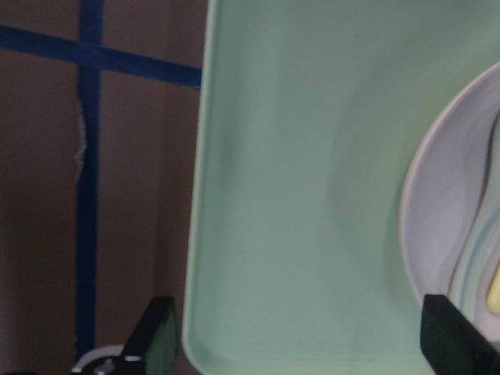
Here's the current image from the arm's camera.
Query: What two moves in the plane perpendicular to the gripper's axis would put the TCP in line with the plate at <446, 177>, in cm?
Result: Right: 9.6 cm; up: 3.8 cm
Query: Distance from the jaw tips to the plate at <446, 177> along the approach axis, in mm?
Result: About 104 mm
